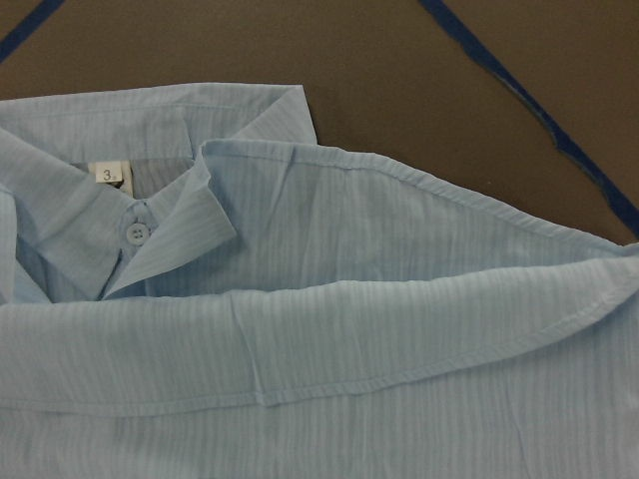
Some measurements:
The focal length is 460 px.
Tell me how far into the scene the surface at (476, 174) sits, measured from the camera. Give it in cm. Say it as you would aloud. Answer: twenty-five centimetres
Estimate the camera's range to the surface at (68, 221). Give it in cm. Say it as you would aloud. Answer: twenty-six centimetres
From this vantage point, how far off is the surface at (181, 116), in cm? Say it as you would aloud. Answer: twenty-six centimetres
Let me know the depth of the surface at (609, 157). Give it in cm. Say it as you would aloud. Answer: twenty-four centimetres
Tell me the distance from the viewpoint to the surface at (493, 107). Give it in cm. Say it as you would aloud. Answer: twenty-five centimetres
